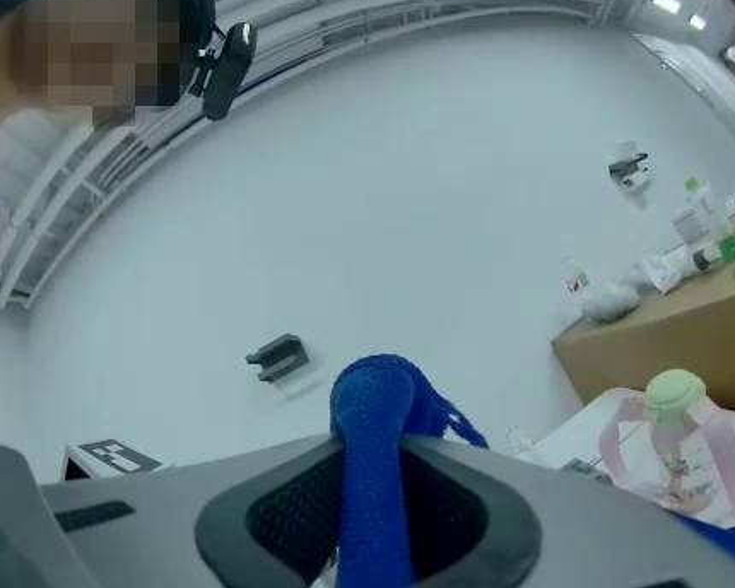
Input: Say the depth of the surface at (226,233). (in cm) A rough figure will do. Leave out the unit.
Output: 108
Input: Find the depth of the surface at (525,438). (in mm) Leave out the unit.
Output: 537
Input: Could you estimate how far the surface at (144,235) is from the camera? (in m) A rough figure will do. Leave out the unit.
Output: 1.19
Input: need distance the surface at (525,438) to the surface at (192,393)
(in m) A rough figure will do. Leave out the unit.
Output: 1.17
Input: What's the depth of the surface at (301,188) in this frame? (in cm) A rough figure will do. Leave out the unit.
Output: 109
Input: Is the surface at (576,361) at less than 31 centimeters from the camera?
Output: No
